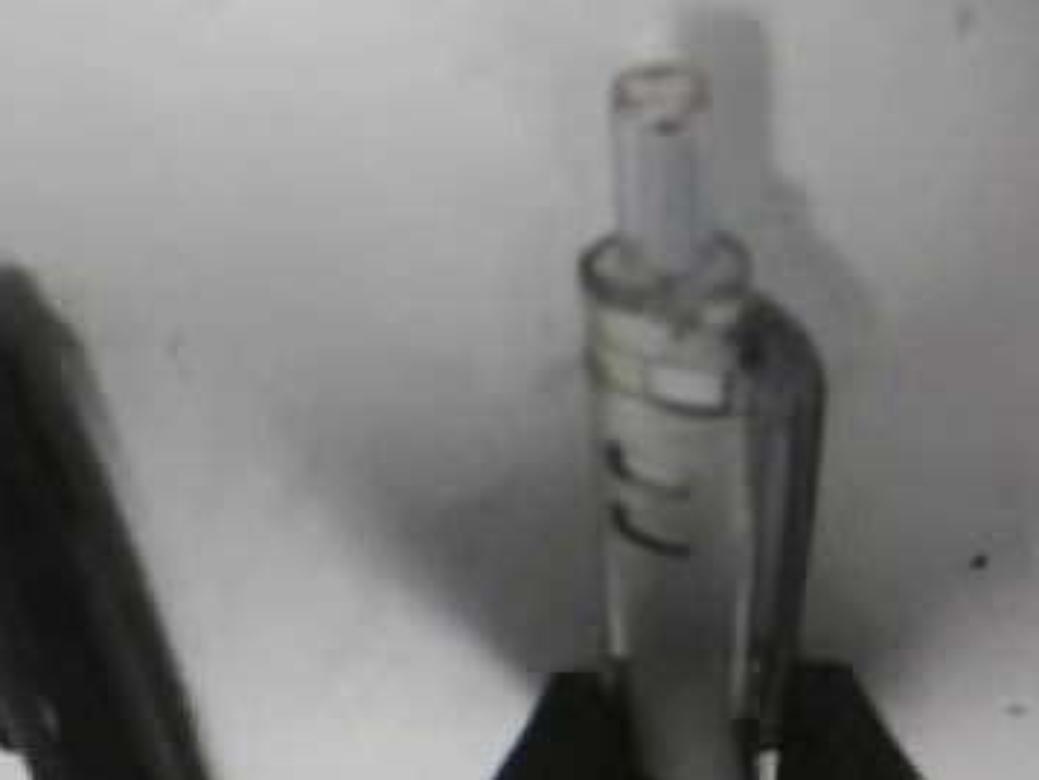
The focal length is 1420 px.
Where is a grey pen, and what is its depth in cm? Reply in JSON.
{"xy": [702, 373], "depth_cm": 9.3}
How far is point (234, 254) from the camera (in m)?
0.096
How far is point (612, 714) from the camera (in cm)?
10.9
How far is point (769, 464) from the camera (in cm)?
10.1
